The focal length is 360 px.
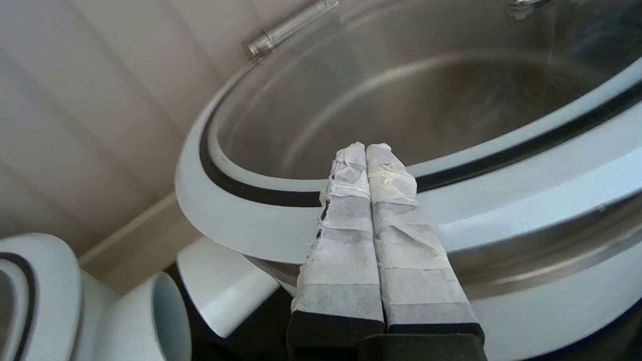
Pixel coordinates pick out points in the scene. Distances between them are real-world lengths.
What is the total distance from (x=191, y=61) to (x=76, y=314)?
0.265 metres

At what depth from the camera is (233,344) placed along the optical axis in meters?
0.280

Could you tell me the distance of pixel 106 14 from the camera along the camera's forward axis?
0.324m

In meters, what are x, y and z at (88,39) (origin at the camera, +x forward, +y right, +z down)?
(0.327, -0.207, -0.127)

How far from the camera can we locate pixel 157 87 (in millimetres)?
378

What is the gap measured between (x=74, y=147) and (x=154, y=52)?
0.411 feet

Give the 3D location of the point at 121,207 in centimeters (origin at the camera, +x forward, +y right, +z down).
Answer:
(42.5, -23.0, 3.1)

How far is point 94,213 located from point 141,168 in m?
0.072

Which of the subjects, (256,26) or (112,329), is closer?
(112,329)

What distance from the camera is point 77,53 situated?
1.077ft

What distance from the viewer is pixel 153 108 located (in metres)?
0.387

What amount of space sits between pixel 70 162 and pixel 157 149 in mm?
82

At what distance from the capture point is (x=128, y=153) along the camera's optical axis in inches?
15.60

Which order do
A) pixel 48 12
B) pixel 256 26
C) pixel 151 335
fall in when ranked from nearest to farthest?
pixel 151 335 → pixel 48 12 → pixel 256 26

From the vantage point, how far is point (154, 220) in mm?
438

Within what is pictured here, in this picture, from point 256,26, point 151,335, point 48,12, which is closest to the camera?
point 151,335

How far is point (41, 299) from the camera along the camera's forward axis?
0.740ft

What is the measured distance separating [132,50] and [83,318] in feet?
0.811

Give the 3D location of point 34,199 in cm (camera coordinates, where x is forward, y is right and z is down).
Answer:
(37.3, -29.0, 1.9)

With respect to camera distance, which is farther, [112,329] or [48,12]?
[48,12]

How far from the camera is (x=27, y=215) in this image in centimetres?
37.7

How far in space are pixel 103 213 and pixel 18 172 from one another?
0.089 meters

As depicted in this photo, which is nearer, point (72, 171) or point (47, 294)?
point (47, 294)
